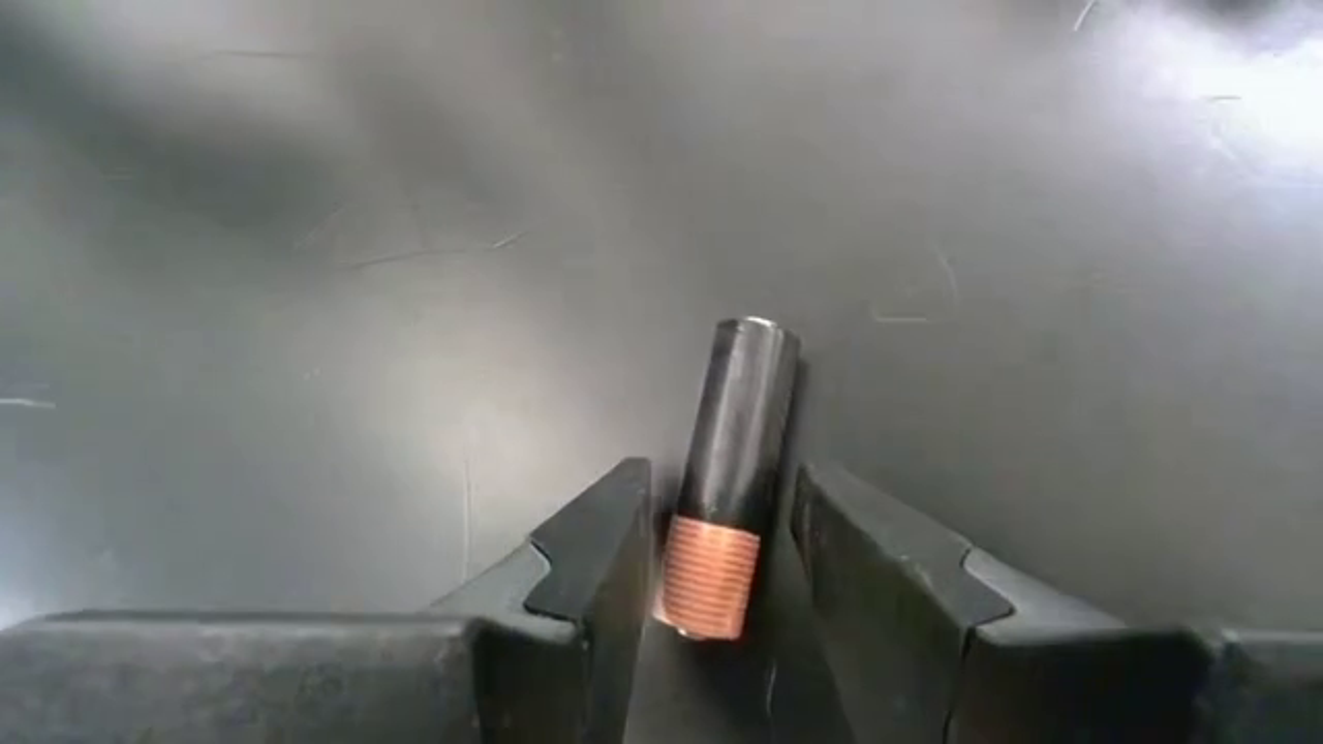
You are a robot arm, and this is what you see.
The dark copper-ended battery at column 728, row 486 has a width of 13 mm.
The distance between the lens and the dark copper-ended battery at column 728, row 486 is 98 mm.
